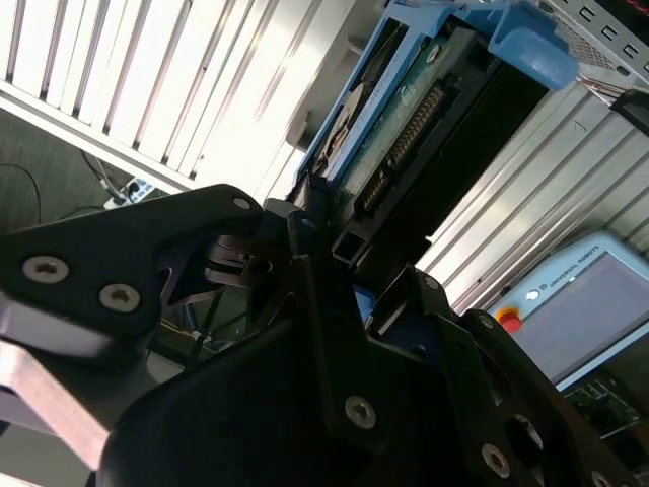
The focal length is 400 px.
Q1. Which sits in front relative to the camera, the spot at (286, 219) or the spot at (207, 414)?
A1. spot at (207, 414)

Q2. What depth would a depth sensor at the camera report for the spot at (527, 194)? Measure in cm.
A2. 53.3

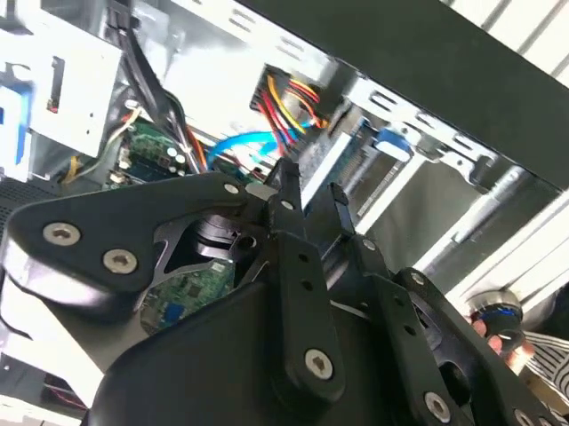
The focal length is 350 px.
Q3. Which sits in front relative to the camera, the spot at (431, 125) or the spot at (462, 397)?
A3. spot at (462, 397)

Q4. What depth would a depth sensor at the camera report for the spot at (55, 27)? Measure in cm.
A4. 15.3

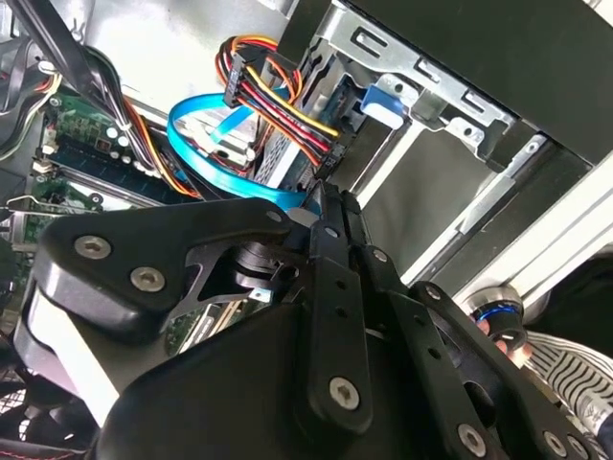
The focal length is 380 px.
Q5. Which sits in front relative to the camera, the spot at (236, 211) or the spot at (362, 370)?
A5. spot at (362, 370)

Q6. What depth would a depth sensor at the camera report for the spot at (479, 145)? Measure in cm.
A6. 15.9

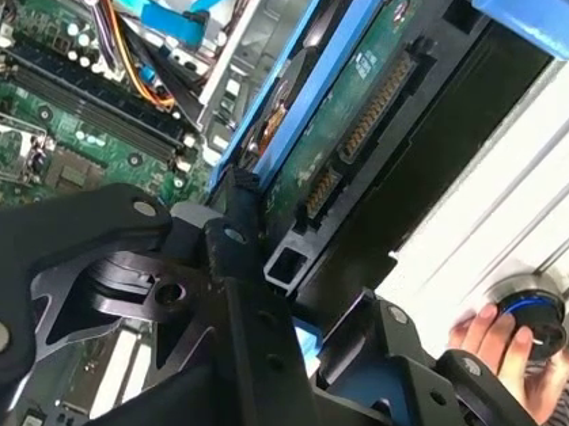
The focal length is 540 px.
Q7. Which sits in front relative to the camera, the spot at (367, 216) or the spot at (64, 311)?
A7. spot at (64, 311)

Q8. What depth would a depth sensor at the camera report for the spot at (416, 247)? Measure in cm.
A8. 48.4

